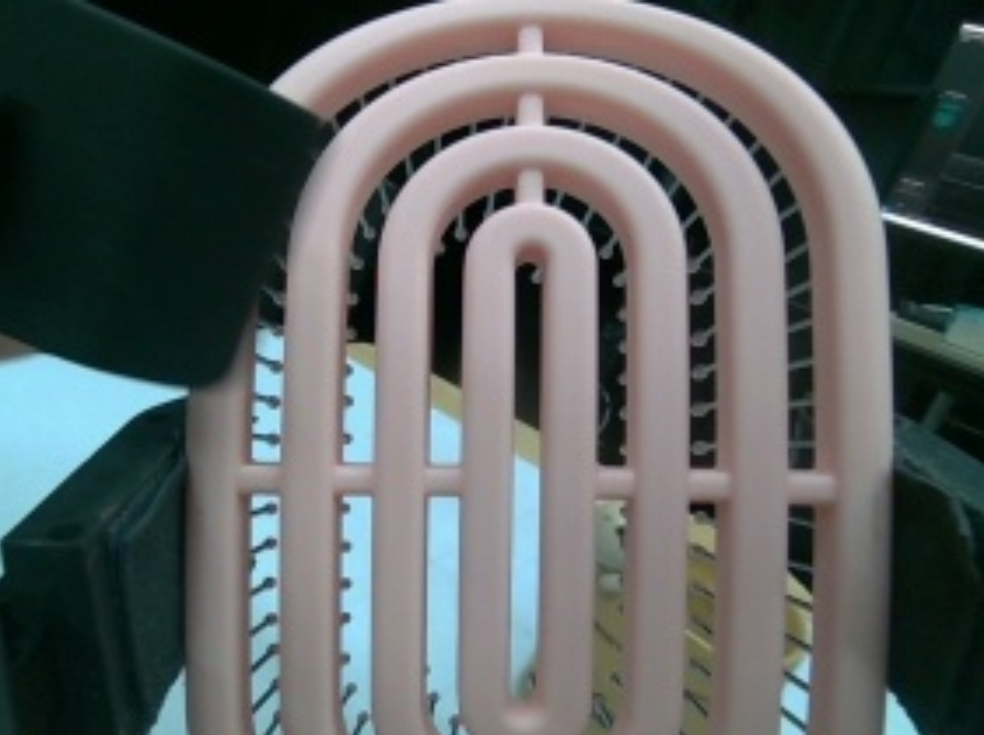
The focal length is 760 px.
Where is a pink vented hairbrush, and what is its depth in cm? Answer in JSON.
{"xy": [590, 183], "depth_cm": 8.0}
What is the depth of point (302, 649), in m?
0.077
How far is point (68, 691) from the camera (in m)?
0.062
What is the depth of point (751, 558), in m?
0.073
